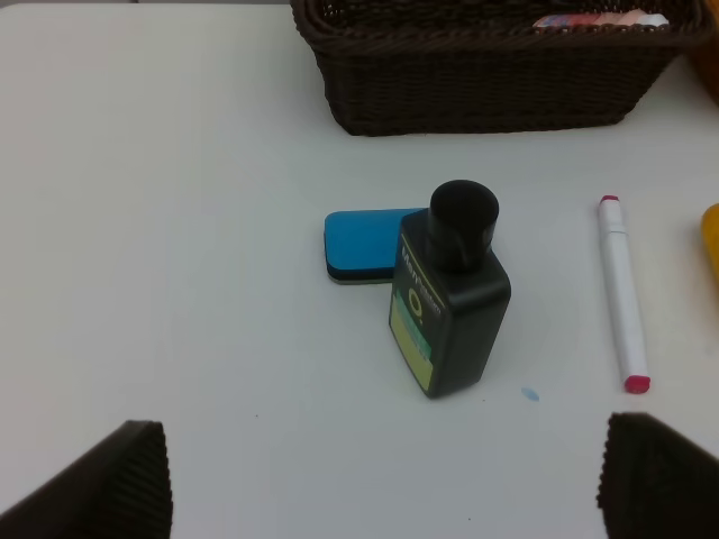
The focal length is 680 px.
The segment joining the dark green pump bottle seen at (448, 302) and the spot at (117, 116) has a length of 33.0 cm.
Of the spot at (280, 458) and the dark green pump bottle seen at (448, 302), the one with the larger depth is the spot at (280, 458).
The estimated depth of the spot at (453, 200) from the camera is 31.1 cm.
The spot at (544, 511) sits 36.8 cm from the camera.
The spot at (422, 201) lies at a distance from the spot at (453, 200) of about 18.2 cm.
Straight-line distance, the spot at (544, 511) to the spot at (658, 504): 28.7 cm.
